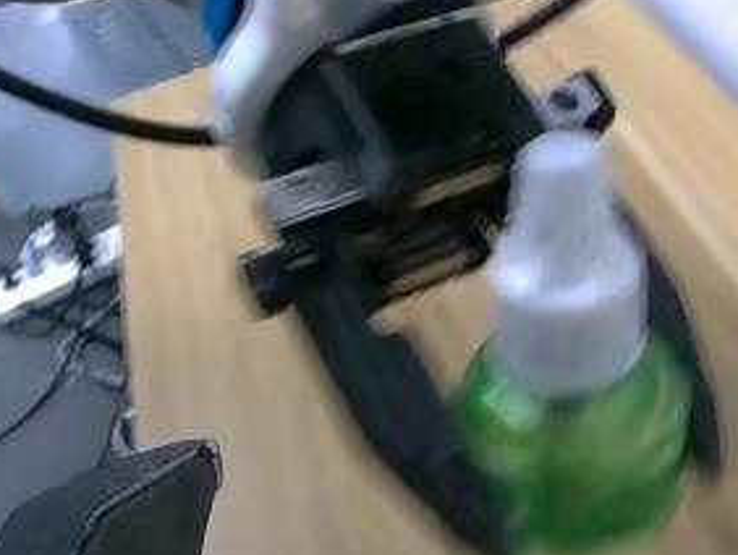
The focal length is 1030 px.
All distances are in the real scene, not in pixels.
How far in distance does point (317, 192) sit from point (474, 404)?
0.047 m

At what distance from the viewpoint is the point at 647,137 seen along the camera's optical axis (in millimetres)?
476

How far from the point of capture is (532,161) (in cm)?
16.1

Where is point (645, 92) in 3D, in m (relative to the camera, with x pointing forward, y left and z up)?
(0.506, -0.138, 0.091)

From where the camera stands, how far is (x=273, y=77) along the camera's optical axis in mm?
195

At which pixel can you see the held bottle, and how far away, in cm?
[571, 404], 17.7 cm

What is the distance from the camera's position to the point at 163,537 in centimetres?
8.8

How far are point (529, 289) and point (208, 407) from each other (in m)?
0.266

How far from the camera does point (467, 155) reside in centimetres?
18.6

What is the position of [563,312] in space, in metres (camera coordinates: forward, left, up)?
(0.166, -0.032, -0.006)

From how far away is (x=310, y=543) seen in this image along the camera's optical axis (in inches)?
13.55

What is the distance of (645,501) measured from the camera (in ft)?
0.604

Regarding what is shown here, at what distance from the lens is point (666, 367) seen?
0.604ft
